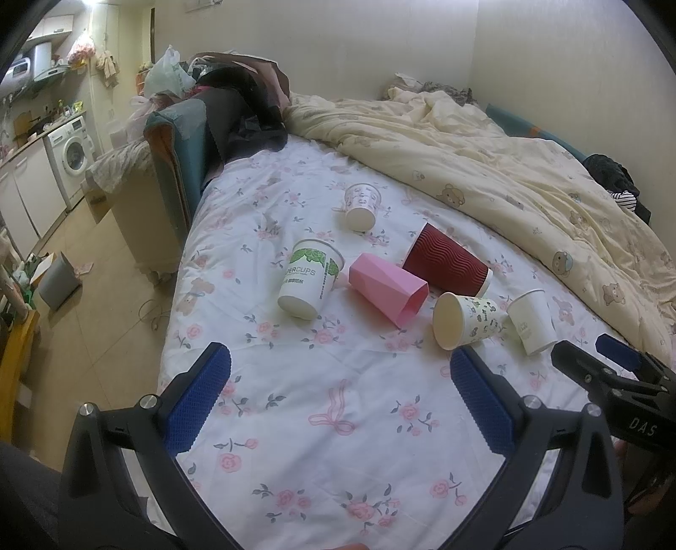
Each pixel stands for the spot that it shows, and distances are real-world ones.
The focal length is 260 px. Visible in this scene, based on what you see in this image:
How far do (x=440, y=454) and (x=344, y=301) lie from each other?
0.23 meters

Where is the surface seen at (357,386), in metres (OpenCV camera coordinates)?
(0.019, 0.124, 0.262)

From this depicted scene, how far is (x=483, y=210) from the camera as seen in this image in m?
0.48

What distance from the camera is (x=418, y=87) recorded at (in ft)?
4.14

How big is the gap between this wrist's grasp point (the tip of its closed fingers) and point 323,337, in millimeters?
174

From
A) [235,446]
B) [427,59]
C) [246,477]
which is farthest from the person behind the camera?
[427,59]

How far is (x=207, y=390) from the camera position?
0.278 feet

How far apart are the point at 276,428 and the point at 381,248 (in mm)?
322

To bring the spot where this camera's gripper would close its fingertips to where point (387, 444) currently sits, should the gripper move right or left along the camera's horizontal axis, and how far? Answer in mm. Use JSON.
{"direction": "right", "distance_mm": 48}

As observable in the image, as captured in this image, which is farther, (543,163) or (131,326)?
(131,326)

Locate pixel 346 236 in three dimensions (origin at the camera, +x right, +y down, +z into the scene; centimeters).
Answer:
(1.2, -6.1, 44.7)

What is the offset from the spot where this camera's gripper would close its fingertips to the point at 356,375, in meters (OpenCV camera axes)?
(0.019, 0.080, 0.140)

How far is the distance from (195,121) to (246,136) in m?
0.46

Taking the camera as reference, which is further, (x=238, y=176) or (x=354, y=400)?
(x=238, y=176)

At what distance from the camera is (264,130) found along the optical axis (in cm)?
88.2

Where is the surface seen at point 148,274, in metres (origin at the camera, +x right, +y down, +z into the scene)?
(-0.790, 0.012, 0.866)

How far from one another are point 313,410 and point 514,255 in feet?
1.51

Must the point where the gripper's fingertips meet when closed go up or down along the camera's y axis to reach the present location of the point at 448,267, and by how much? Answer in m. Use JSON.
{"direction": "up", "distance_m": 0.041}

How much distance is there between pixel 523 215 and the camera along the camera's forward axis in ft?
1.46

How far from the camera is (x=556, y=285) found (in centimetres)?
38.1

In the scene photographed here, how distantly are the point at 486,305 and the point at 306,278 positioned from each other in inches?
8.77

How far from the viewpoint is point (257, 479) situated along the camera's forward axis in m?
0.17

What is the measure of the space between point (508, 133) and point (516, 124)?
0.10 metres

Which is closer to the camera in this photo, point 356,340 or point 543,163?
point 356,340

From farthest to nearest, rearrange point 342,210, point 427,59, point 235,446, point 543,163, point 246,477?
point 427,59
point 543,163
point 342,210
point 235,446
point 246,477

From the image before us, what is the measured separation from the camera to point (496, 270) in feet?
1.34

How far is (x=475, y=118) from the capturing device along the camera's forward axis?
97.0cm
